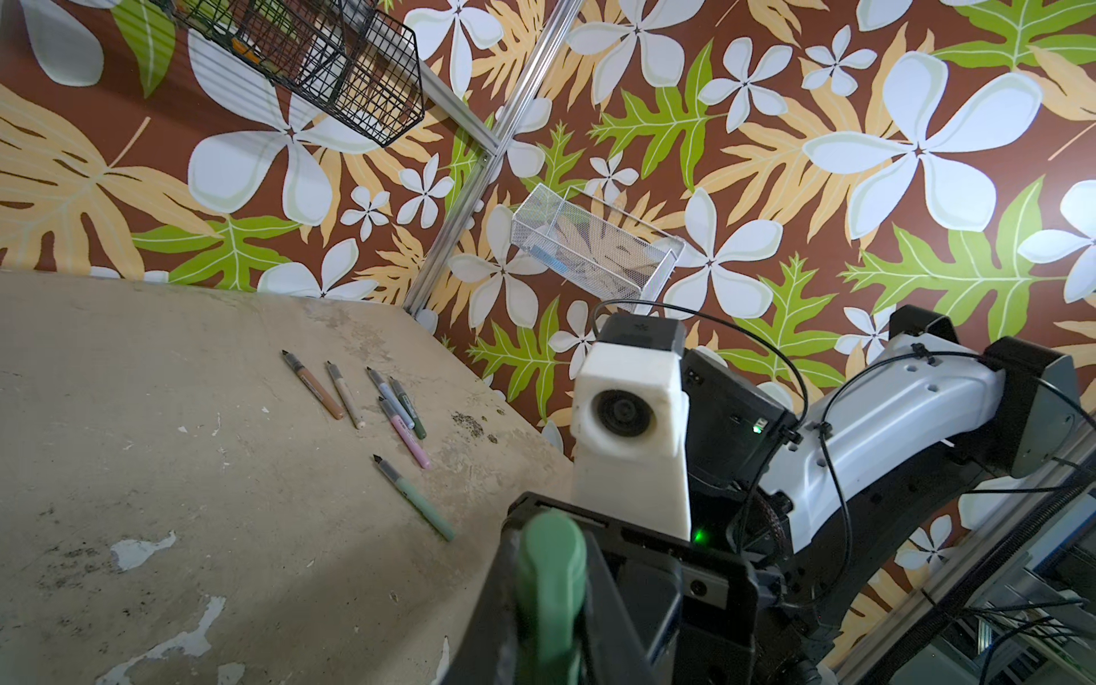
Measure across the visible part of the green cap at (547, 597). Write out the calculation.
Real size ≈ 1.1 cm
Edge pixels: (516, 596), (583, 600)
Size in the image = √((583 - 516)² + (600 - 596)²) = 67 px
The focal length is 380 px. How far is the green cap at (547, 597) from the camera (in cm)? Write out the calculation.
Depth = focal length · real size / size in the image = 380 · 1.1 / 67 = 6.2 cm
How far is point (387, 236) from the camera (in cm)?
75.2
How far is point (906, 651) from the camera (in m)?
0.545
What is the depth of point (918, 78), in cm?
57.0
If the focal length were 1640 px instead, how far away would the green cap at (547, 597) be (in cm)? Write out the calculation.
Depth = focal length · real size / size in the image = 1640 · 1.1 / 67 = 26.9 cm
